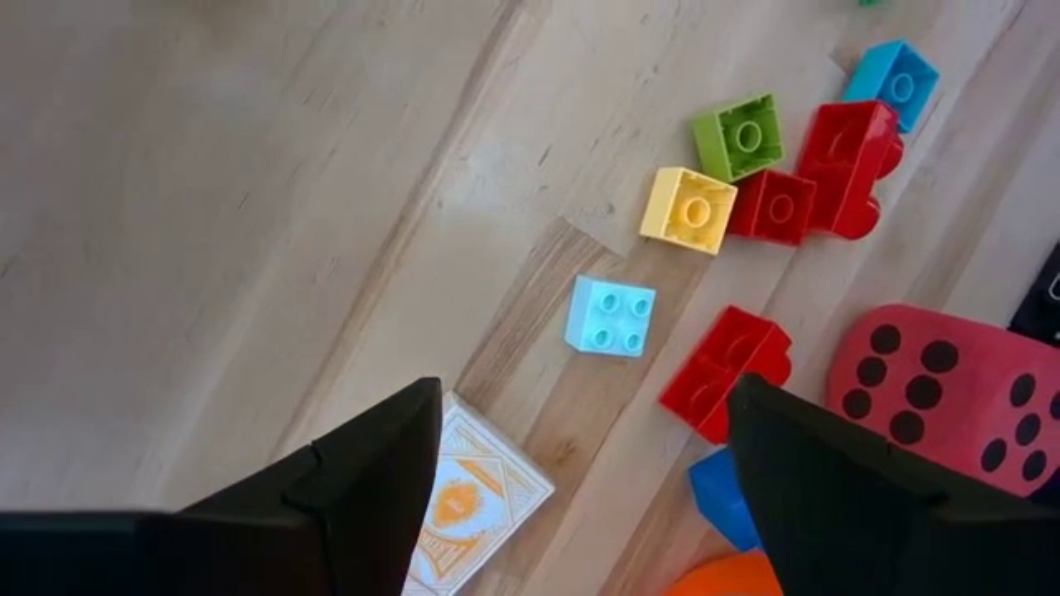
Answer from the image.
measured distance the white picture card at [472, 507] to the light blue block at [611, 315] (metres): 0.10
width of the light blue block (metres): 0.04
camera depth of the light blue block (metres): 0.24
